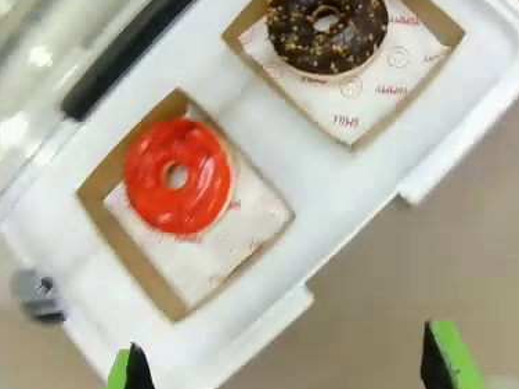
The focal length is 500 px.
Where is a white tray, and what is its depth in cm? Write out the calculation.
Position in the image: (334, 187)
Edge pixels: (161, 39), (355, 233)
Size in pixels = √((355 - 161)² + (233 - 39)²) = 274 px
True size ≈ 22.8 cm
Depth = focal length × true size / size in pixels = 500 × 22.8 / 274 = 41.6 cm
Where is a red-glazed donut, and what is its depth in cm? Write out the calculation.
Position in the image: (177, 143)
Edge pixels: (178, 118), (178, 234)
Size in pixels = 234 - 118 = 116 px
True size ≈ 8.9 cm
Depth = focal length × true size / size in pixels = 500 × 8.9 / 116 = 38.4 cm
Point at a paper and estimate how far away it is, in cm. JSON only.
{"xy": [346, 108], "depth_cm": 38.1}
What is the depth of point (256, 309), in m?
0.383
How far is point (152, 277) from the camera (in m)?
0.389
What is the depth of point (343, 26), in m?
0.368
